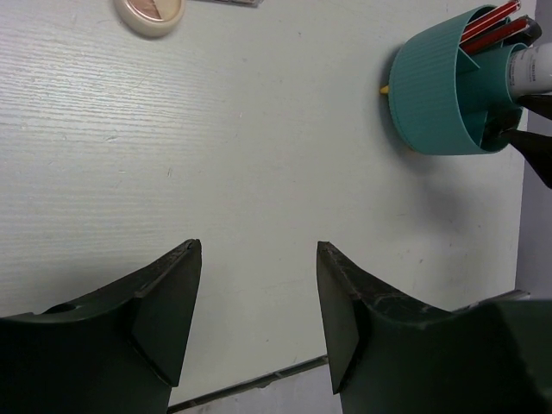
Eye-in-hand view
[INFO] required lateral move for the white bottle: right
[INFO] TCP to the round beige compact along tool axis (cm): 18
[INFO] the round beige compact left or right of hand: left
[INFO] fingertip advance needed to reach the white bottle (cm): 21
